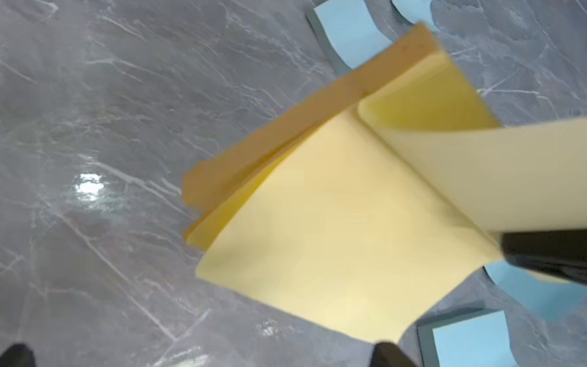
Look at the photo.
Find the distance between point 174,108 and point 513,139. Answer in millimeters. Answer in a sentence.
Taking depth into account, point 174,108 and point 513,139 are 159 mm apart.
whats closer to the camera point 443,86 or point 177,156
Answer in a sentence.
In this photo, of point 443,86 and point 177,156, the one closer to the camera is point 443,86.
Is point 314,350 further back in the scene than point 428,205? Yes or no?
Yes.
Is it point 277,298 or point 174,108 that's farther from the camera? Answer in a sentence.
In terms of distance to the camera, between point 277,298 and point 174,108 the larger belongs to point 174,108.
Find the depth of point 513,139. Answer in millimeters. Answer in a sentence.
From the look of it, point 513,139 is 96 mm from the camera.
